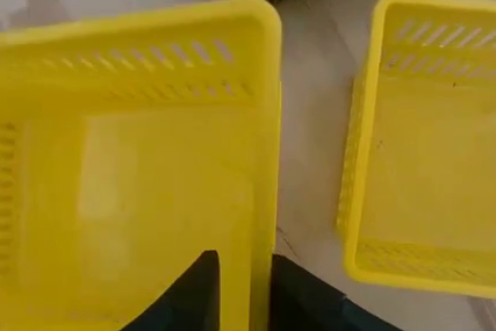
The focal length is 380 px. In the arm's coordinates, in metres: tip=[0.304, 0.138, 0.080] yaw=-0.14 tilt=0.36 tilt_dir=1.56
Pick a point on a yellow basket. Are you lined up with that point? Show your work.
Yellow basket: pixel (80, 146)
Going straight down, the gripper lands at: (239, 238)
Error right in the image ≈ -0.081 m
Error up in the image ≈ 0.044 m
Image right, in the arm's axes = (cos(yaw), sin(yaw)) = (cos(-0.14), sin(-0.14)) = (0.990, -0.140)
Image up, in the arm's axes = (-sin(yaw), cos(yaw)) = (0.140, 0.990)
Move = error right × image right + error up × image up = -0.081 × (0.990, -0.140) + 0.044 × (0.140, 0.990) = (-0.074, 0.055) m
New position = tip + move = (0.304, 0.138) + (-0.074, 0.055) = (0.230, 0.193) m
Length of the move = √((-0.074)² + 0.055²) = 0.092 m
Lined up (within 0.02 m)? 0.092 ≥ 0.02, so no
